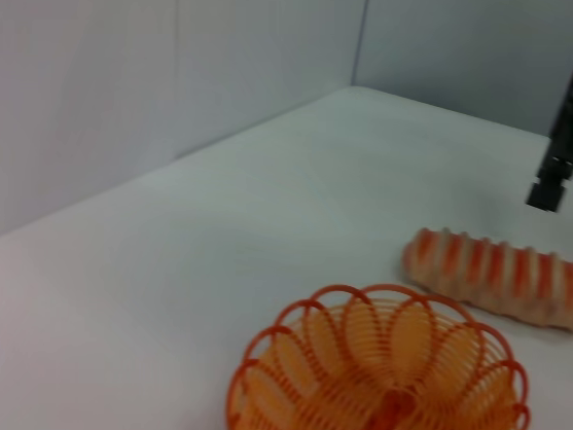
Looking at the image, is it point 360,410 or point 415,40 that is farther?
point 415,40

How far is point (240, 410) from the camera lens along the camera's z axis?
0.317 m

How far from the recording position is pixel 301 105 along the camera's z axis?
777 millimetres

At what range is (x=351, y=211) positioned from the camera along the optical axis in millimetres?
548

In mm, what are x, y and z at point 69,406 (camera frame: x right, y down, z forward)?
(-110, 98, 323)

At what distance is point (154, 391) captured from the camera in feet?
1.111

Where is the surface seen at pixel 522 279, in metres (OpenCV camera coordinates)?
(0.158, 0.043, 0.421)

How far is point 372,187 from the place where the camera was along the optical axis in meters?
0.595

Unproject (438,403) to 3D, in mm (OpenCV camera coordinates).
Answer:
(83, 103, 343)

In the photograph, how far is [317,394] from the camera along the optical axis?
0.341 meters

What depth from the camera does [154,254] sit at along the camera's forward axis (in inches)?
17.86

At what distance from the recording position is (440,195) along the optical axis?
0.597 metres

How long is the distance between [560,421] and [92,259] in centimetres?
31.2

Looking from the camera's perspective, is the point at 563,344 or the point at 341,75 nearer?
the point at 563,344

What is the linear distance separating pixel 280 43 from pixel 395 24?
9.25 inches

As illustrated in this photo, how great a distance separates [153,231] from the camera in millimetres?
480

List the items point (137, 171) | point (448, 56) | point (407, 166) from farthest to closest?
point (448, 56) > point (407, 166) > point (137, 171)

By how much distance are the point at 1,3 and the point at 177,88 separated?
188mm

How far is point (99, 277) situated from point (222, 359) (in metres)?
0.113

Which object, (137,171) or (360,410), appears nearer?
(360,410)

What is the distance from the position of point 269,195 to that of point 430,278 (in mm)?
175

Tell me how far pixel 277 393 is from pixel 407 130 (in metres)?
0.485

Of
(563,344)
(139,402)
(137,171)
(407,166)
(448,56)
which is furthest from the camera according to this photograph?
(448,56)
